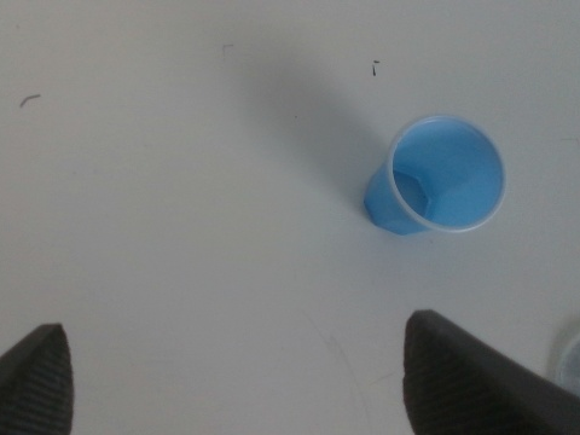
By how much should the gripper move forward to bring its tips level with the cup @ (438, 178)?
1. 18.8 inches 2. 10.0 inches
2.
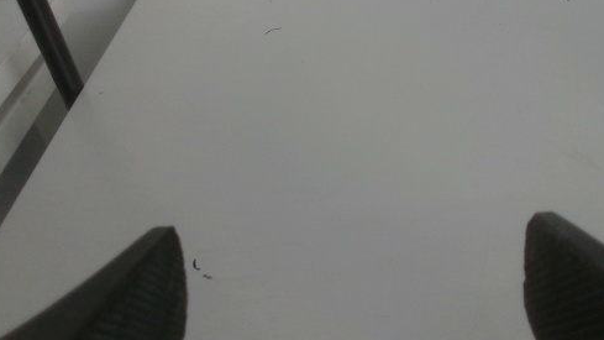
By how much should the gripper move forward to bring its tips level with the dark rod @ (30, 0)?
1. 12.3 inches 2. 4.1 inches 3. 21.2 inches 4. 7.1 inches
1.
